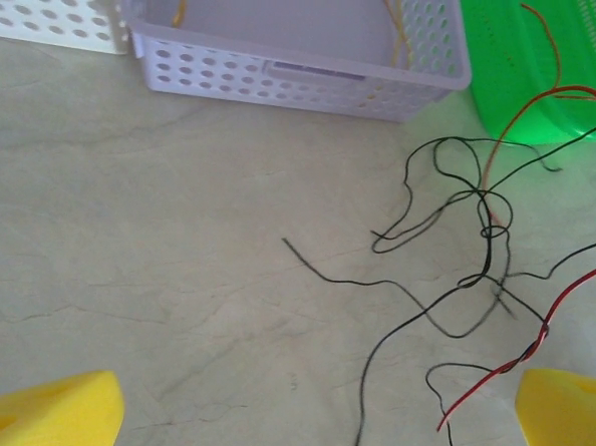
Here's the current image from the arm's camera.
Is the white basket seen at 297,54 at a distance of less than 47 centimeters from the tips of the gripper fingers? Return a boolean. -> true
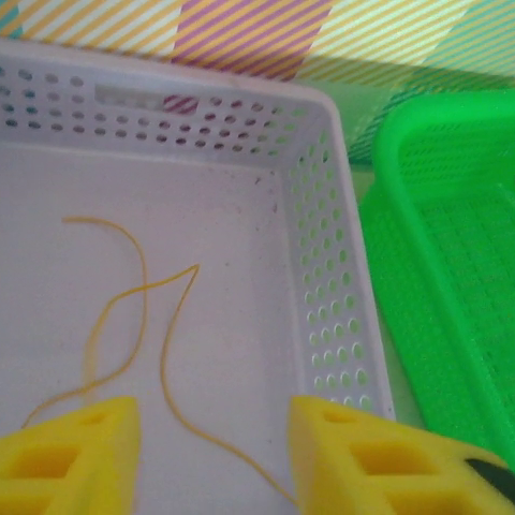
Is the green basket seen at 459,208 at a distance of less than 29 centimeters from the tips of the gripper fingers? Return a boolean. -> false
